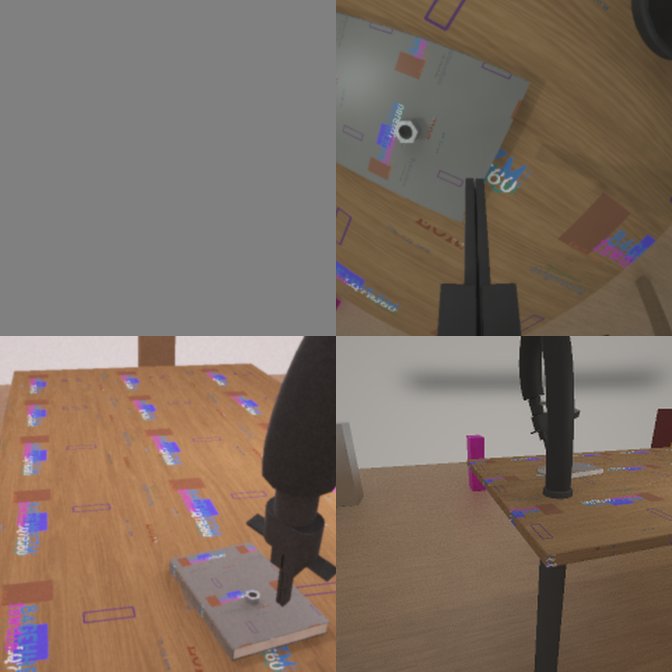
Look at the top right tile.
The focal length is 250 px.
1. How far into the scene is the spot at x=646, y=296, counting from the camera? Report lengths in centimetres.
Around 137 centimetres
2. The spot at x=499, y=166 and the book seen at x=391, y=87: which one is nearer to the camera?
The book seen at x=391, y=87
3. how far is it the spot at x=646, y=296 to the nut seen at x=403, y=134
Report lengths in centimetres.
Around 184 centimetres
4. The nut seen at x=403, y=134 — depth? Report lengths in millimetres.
Around 199 millimetres
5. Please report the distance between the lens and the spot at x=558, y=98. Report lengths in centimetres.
Around 21 centimetres
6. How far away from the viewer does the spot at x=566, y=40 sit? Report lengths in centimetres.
Around 19 centimetres
